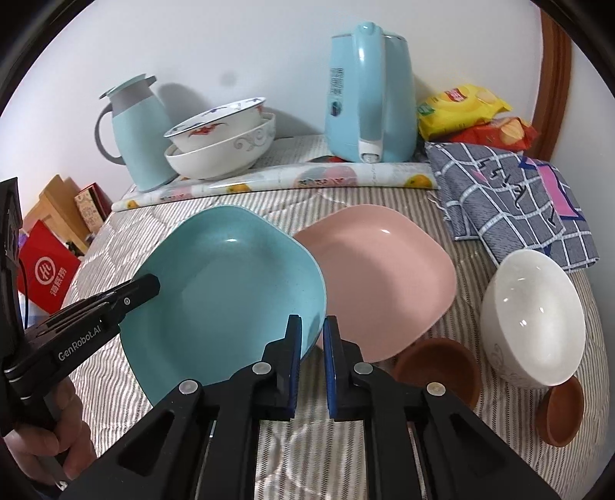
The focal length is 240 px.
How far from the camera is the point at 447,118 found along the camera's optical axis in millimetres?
273

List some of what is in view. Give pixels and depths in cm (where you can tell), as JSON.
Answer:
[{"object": "white ceramic bowl", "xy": [534, 319]}, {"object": "square pink plate", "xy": [384, 277], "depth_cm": 21.9}]

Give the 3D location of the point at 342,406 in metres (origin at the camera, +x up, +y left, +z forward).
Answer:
(-0.045, -0.010, 0.064)

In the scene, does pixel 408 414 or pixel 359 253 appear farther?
pixel 359 253

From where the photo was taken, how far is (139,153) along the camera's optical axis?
0.32 metres

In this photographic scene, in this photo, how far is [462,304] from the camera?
190 millimetres

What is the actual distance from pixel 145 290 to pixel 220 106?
418 millimetres

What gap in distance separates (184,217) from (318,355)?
27.7 centimetres

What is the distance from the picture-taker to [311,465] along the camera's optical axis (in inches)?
5.07

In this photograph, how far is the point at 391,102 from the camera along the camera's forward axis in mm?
240

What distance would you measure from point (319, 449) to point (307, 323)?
105 mm

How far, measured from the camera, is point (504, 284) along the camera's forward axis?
149 millimetres

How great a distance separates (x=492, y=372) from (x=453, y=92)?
0.42 m

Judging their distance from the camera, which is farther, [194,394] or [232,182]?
[232,182]

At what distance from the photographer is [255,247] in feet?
0.57

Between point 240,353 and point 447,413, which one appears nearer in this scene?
point 447,413

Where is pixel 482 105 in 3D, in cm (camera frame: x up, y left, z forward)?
(24.6, -26.9, 23.7)

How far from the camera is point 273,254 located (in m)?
0.17
